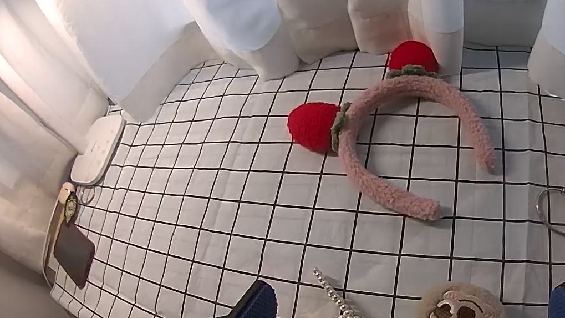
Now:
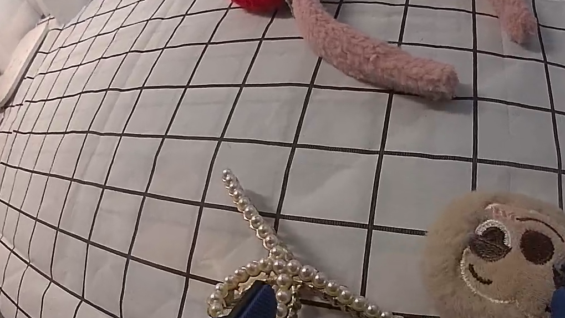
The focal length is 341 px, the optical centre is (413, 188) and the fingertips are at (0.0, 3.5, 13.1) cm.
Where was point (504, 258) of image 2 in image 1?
out of view
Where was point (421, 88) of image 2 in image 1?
[419, 218]
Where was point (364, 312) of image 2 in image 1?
out of view
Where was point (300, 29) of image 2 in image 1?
[345, 171]
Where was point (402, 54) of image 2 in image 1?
[408, 196]
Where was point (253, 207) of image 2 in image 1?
[330, 286]
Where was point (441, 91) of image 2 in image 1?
[432, 217]
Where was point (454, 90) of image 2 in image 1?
[439, 216]
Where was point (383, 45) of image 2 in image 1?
[397, 191]
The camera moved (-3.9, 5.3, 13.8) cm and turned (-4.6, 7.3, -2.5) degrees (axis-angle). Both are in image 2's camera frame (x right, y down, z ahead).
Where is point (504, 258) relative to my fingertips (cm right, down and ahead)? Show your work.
Match in image 1: out of view, so can't triangulate
Estimated depth ≈ 11.6 cm
Right of the camera ≈ 3.2 cm
Down from the camera ≈ 2.5 cm
From the fingertips = (right, down, depth) - fingertips = (3.2, 2.5, 11.6) - (0.0, 3.5, 13.1) = (3.2, -1.0, -1.5) cm
Is that point where the fingertips would close? maybe
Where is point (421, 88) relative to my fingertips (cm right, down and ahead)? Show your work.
Match in image 1: (419, 218)
Lens distortion: small
With the camera's turn undone = (419, 218) rotated by (4.6, -7.3, 2.5) degrees = (375, 190)
Parallax in y = 190 - 88 = 102 px
Pixels from centre = 190 - 188 = 2 px
Depth = (focal length · move down - pixels from centre · move ahead) / parallax = (341 · 5.3 - 2 · 13.8) / 102 = (1807.3 - 27.6) / 102 = 1779.7 / 102 = 17.4 cm
Right of the camera ≈ 0.4 cm
Down from the camera ≈ -5.3 cm
From the fingertips = (right, down, depth) - fingertips = (0.4, -5.3, 17.4) - (0.0, 3.5, 13.1) = (0.4, -8.8, 4.3) cm
Is that point where the fingertips would close? no
